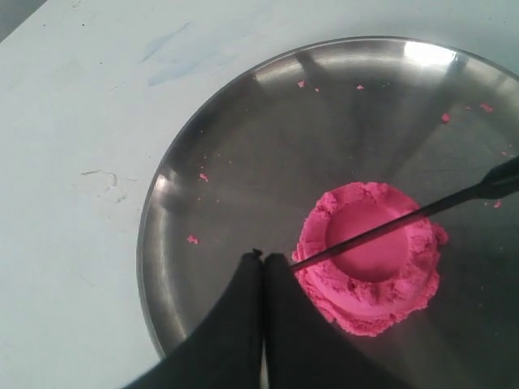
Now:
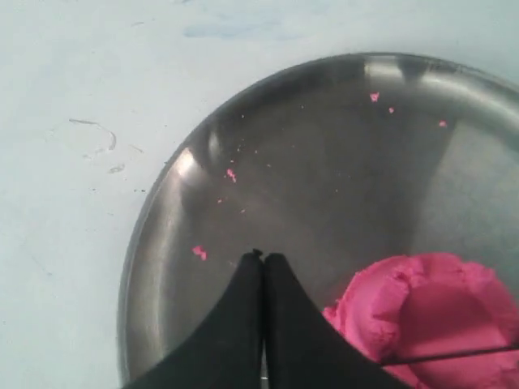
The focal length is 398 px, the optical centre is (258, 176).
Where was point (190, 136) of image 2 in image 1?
[162, 160]
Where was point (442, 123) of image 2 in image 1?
[359, 87]
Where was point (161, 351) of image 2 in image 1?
[177, 314]
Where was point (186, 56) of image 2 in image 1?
[153, 100]
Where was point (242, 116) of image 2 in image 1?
[200, 131]
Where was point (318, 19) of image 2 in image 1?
[247, 37]
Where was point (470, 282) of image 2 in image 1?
[374, 195]
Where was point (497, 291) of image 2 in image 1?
[395, 197]
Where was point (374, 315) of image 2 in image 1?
[307, 241]
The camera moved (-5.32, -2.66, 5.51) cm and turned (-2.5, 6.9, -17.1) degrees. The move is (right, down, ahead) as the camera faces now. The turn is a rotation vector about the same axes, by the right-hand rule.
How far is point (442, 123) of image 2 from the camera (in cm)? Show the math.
Same point in image 1: (359, 87)
Lens distortion: small
Corrected for the turn = (359, 87) rotated by (2.5, -6.9, 17.1) degrees = (334, 98)
Disparity in x = 334 − 442 = -108 px
Pixels from centre = 334 − 258 = 76 px
Depth = (focal length × move right − pixels from centre × move ahead) ÷ disparity = (398 × (-5.32) − 76 × 5.51) ÷ (-108) = (-2117.36 − 418.76) ÷ (-108) = -2536.12 ÷ (-108) = 23.5 cm
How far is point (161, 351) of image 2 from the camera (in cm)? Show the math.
Same point in image 1: (177, 314)
Lens distortion: small
Corrected for the turn = (177, 314) rotated by (2.5, -6.9, 17.1) degrees = (92, 262)
Disparity in y = 262 − 351 = -89 px
Pixels from centre = 262 − 176 = 86 px
Depth = (focal length × move down − pixels from centre × move ahead) ÷ disparity = (398 × (-2.66) − 86 × 5.51) ÷ (-89) = (-1058.68 − 473.86) ÷ (-89) = -1532.54 ÷ (-89) = 17.2 cm
